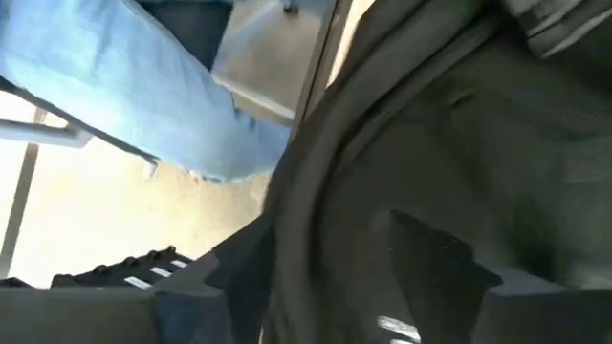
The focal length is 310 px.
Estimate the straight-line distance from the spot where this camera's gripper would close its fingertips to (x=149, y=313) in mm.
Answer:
79

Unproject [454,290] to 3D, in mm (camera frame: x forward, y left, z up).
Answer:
(67, -33, -26)

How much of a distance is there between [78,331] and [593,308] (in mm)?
63

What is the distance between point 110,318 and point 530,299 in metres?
0.059

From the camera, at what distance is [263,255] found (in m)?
0.083

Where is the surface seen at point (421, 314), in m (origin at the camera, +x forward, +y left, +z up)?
(0.083, -0.031, -0.038)

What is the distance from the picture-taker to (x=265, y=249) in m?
0.085

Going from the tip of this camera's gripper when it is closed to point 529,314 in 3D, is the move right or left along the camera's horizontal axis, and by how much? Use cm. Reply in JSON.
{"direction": "right", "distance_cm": 2.4}

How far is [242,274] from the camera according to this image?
0.066 metres

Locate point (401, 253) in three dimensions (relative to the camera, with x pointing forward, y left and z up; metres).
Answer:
(0.094, -0.029, -0.025)

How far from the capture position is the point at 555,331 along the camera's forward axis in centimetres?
4.4

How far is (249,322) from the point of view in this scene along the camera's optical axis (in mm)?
73

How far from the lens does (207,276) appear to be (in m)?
0.061

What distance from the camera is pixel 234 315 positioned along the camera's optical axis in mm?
63

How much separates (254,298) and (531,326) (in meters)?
0.057

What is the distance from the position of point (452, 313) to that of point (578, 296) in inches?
1.26

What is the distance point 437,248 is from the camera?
75 millimetres

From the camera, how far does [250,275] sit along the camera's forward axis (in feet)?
0.236
